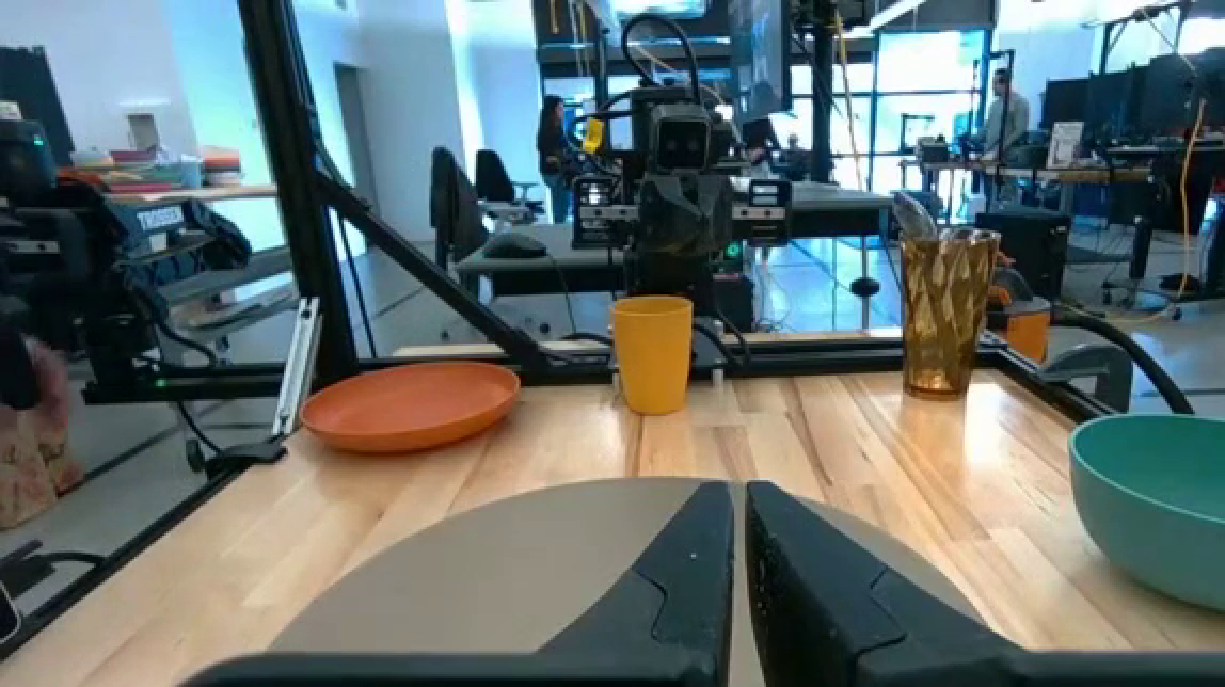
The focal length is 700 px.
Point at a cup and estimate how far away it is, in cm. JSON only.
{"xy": [651, 318], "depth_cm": 63.2}
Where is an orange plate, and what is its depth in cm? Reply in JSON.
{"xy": [400, 408], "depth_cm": 68.9}
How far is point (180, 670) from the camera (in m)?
0.356
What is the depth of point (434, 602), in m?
0.400
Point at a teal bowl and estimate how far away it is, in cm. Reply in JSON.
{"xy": [1221, 502], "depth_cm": 42.4}
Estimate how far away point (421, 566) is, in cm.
43.8
